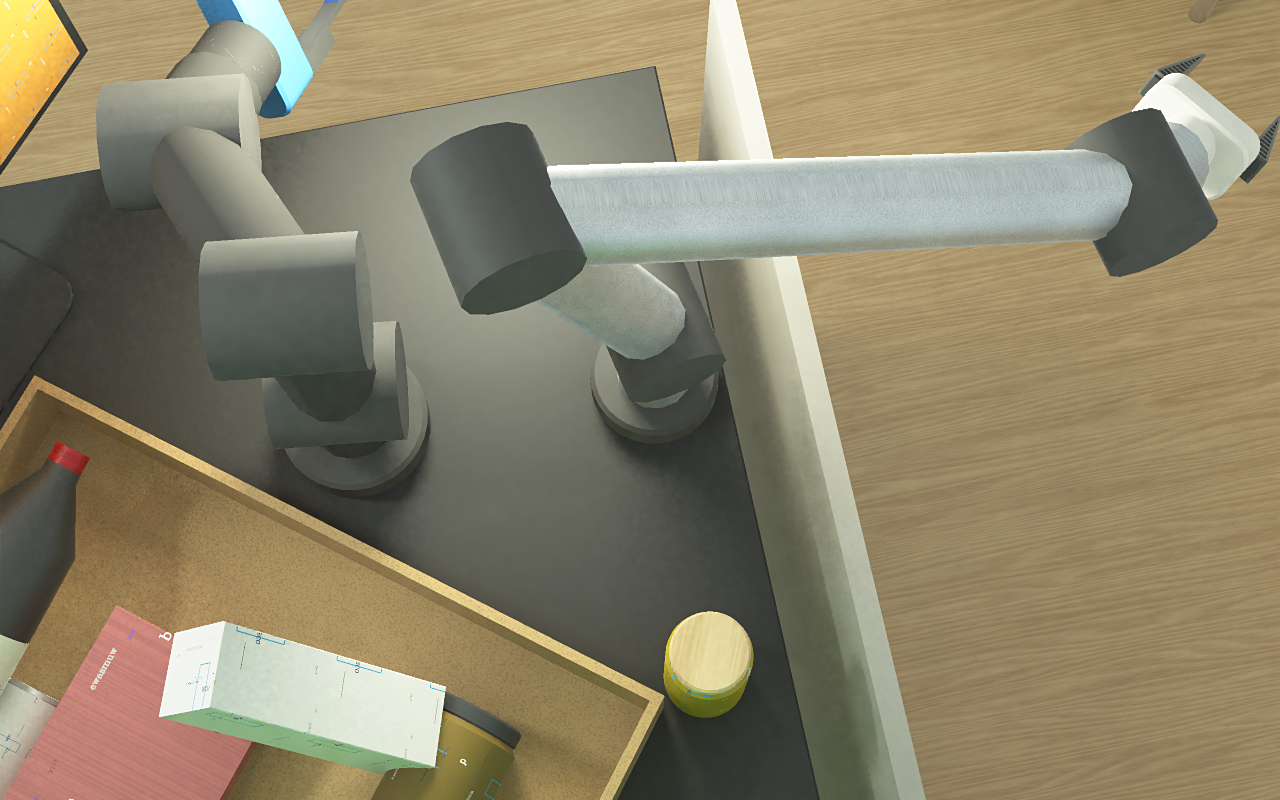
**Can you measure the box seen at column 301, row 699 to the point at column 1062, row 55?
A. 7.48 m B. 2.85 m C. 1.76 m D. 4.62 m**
C. 1.76 m

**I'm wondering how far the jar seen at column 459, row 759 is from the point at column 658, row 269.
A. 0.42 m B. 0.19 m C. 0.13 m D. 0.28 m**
A. 0.42 m

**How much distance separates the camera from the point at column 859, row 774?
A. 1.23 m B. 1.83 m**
B. 1.83 m

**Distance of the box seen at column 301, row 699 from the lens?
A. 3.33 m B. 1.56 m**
B. 1.56 m

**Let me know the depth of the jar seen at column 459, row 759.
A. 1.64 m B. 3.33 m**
A. 1.64 m

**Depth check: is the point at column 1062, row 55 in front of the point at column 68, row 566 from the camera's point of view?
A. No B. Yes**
A. No

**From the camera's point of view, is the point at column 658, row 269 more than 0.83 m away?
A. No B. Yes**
B. Yes

